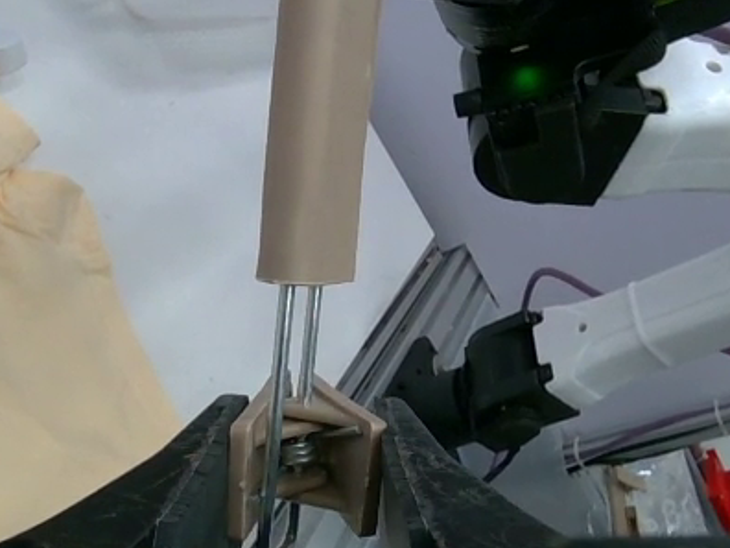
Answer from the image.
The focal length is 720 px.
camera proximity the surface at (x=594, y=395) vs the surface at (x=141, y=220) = The surface at (x=141, y=220).
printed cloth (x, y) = Printed cloth not visible.
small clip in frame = Yes.
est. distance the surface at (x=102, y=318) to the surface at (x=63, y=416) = 6.3 centimetres.
